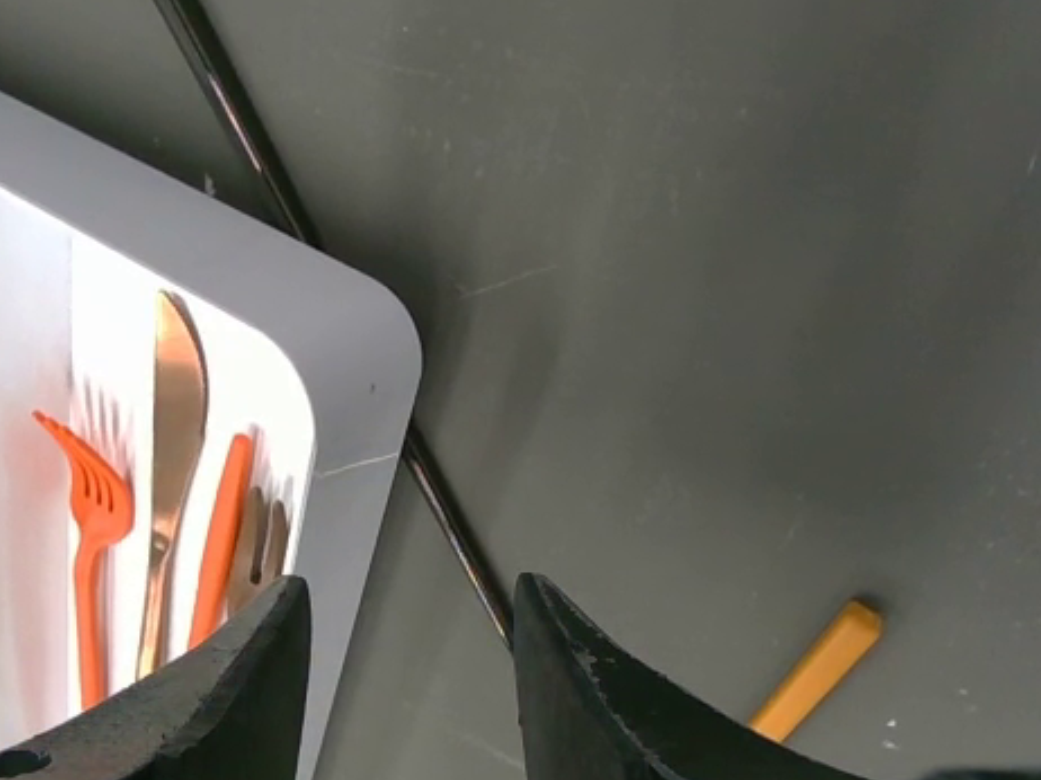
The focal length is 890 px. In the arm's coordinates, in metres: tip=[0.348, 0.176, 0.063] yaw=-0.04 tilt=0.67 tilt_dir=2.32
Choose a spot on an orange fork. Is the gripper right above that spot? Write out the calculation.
Orange fork: at (100, 499)
Where the gripper would land: (514, 497)
Offset right in the image ≈ -0.118 m
Offset up in the image ≈ -0.027 m
Image right, in the arm's axes = (cos(yaw), sin(yaw)) = (cos(-0.04), sin(-0.04)) = (0.999, -0.040)
Image up, in the arm's axes = (-sin(yaw), cos(yaw)) = (0.040, 0.999)
Move = offset right × image right + offset up × image up = -0.118 × (0.999, -0.040) + (-0.027) × (0.040, 0.999) = (-0.119, -0.022) m
New position = tip + move = (0.348, 0.176) + (-0.119, -0.022) = (0.229, 0.154) m
Distance to move = √((-0.119)² + (-0.022)²) = 0.121 m
Lined up (within 0.02 m)? 0.121 ≥ 0.02, so no
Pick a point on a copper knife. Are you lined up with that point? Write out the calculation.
Copper knife: at (179, 377)
Where the gripper would land: (514, 497)
Offset right in the image ≈ -0.082 m
Offset up in the image ≈ 0.015 m
Image right, in the arm's axes = (cos(yaw), sin(yaw)) = (cos(-0.04), sin(-0.04)) = (0.999, -0.040)
Image up, in the arm's axes = (-sin(yaw), cos(yaw)) = (0.040, 0.999)
Move = offset right × image right + offset up × image up = -0.082 × (0.999, -0.040) + 0.015 × (0.040, 0.999) = (-0.081, 0.018) m
New position = tip + move = (0.348, 0.176) + (-0.081, 0.018) = (0.267, 0.194) m
Distance to move = √((-0.081)² + 0.018²) = 0.083 m
Lined up (within 0.02 m)? 0.083 ≥ 0.02, so no
